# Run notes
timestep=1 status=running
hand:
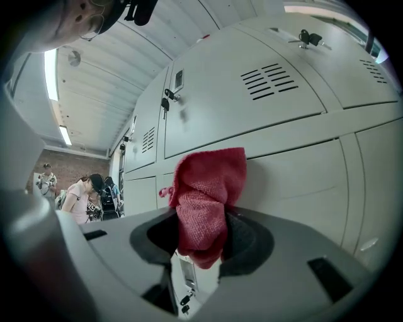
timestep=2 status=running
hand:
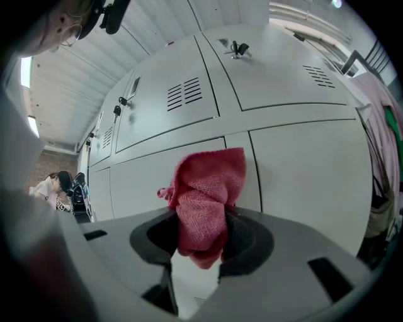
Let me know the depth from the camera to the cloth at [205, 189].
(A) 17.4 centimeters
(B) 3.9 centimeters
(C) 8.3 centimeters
C
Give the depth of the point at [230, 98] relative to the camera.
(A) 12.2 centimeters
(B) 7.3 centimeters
A
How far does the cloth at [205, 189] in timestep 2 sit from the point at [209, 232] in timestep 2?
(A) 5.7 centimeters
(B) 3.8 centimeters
B
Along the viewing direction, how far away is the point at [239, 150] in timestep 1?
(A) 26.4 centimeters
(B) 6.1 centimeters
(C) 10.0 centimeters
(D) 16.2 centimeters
C
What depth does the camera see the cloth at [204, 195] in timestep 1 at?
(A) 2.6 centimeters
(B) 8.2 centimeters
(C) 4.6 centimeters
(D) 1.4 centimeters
B
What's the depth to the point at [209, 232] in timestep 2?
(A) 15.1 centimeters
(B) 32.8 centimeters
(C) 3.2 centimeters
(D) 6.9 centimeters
D
